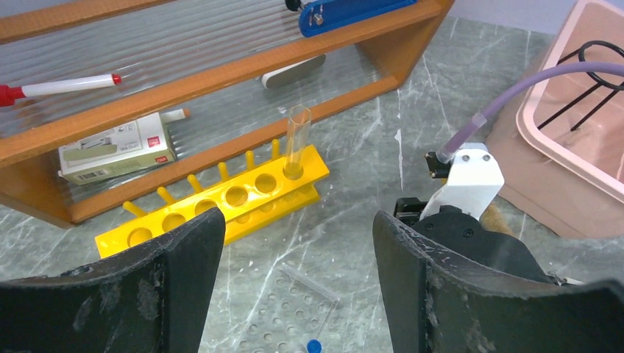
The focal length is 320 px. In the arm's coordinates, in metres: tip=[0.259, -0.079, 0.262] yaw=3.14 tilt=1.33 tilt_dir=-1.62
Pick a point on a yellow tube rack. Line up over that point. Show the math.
Yellow tube rack: at (256, 196)
Spot straight below the gripper: (270, 281)
Gap right in the picture ≈ -0.023 m
Gap up in the picture ≈ 0.071 m
Picture right, in the arm's axes = (cos(yaw), sin(yaw)) = (cos(3.14), sin(3.14)) = (-1.000, 0.002)
Picture up, in the arm's axes = (-sin(yaw), cos(yaw)) = (-0.002, -1.000)
Move = gap right × picture right + gap up × picture up = -0.023 × (-1.000, 0.002) + 0.071 × (-0.002, -1.000) = (0.023, -0.071) m
Target = tip + move = (0.259, -0.079) + (0.023, -0.071) = (0.282, -0.150) m
Distance to move = √(0.023² + (-0.071)²) = 0.075 m
Lined up to begin with (within 0.02 m)? 0.075 ≥ 0.02, so no
